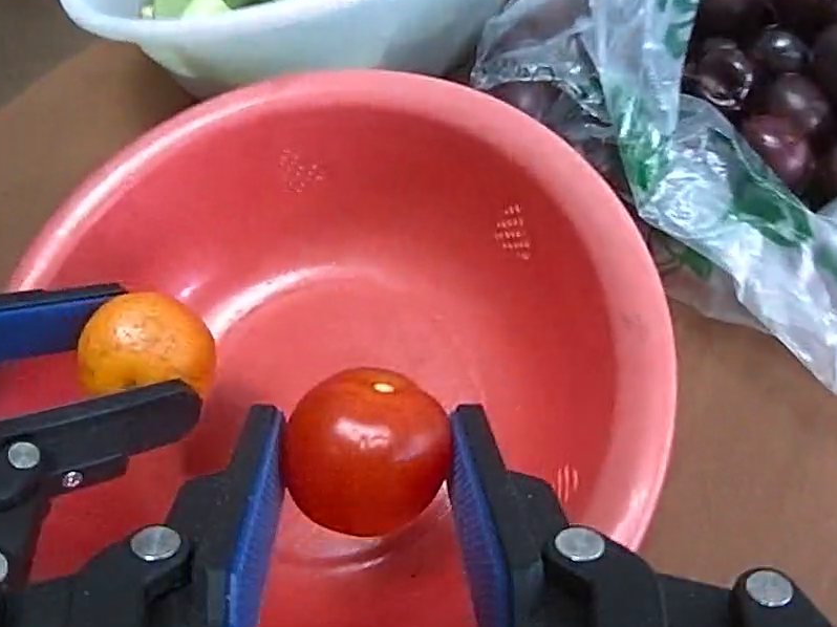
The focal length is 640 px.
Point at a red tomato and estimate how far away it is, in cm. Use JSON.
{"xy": [369, 449], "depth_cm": 10.5}
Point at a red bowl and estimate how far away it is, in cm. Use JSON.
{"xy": [404, 221], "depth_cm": 21.6}
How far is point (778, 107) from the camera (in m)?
0.180
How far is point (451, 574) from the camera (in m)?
0.161
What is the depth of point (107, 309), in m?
0.163
